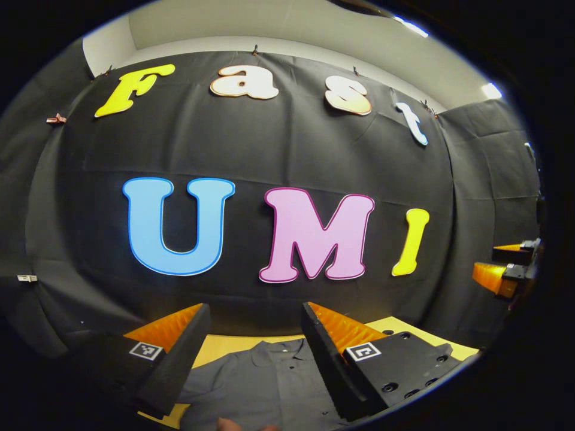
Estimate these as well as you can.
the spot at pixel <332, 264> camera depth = 56.1 centimetres.
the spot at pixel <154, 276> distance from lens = 43.9 centimetres.
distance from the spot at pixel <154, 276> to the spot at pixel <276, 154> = 55.0 centimetres.
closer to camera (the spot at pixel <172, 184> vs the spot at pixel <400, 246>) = The spot at pixel <172, 184>.
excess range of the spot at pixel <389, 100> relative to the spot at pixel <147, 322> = 19.3 centimetres.
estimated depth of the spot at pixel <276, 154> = 52.7 centimetres.
